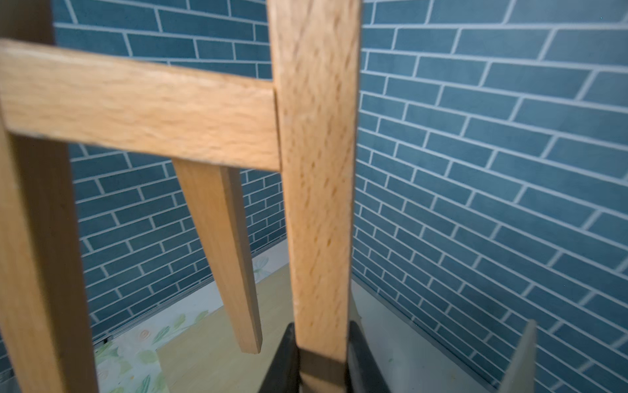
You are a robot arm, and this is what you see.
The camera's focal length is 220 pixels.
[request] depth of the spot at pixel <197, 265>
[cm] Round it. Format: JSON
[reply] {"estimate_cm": 73}
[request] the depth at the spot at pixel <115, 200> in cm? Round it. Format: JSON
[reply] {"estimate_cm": 52}
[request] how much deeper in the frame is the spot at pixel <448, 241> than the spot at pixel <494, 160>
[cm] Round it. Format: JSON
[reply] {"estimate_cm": 11}
